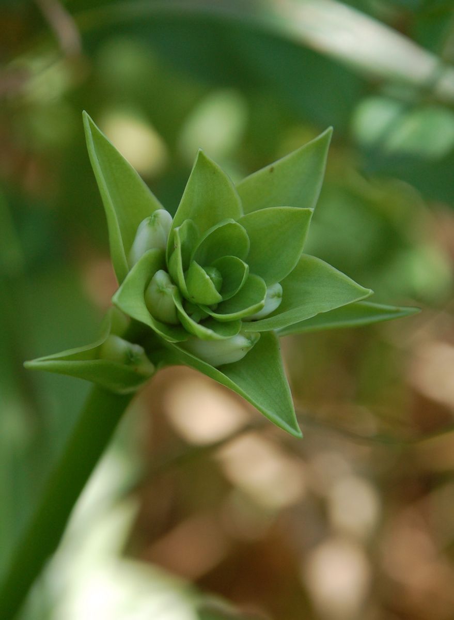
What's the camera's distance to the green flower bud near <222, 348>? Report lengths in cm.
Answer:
About 19.9 cm.
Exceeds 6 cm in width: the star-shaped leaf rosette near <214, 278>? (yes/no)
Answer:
Yes.
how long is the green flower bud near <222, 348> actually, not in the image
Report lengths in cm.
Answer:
About 1.4 cm.
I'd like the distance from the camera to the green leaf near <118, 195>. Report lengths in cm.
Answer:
About 21.1 cm.
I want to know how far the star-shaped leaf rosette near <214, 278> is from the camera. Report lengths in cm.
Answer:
About 20.3 cm.
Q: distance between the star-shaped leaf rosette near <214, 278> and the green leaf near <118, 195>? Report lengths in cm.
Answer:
About 2.8 cm.
